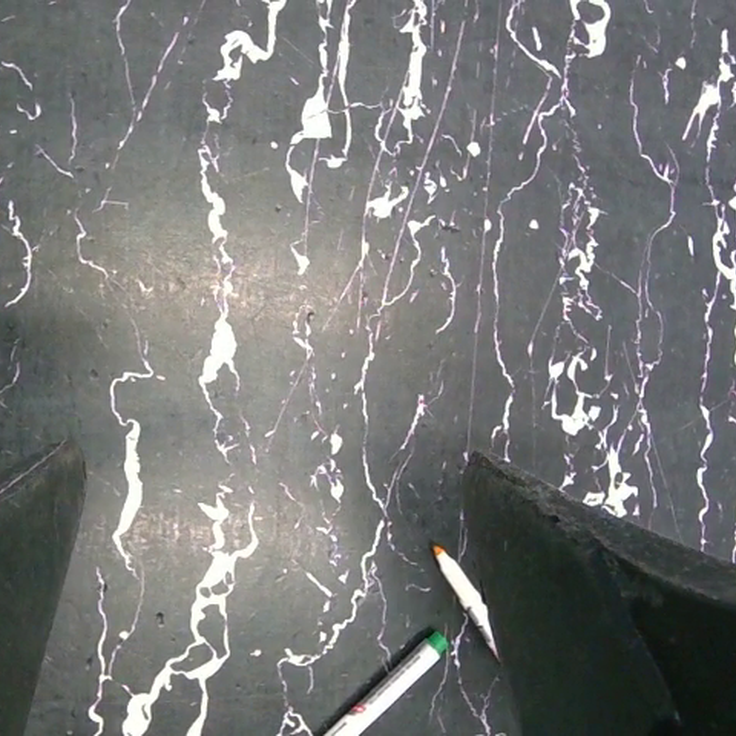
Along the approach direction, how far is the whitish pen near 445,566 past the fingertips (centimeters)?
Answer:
about 5 cm
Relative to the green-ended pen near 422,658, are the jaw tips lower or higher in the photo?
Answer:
higher
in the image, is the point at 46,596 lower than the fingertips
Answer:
yes
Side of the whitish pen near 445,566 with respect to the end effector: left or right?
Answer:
right
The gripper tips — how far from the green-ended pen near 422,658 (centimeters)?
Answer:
about 21 cm
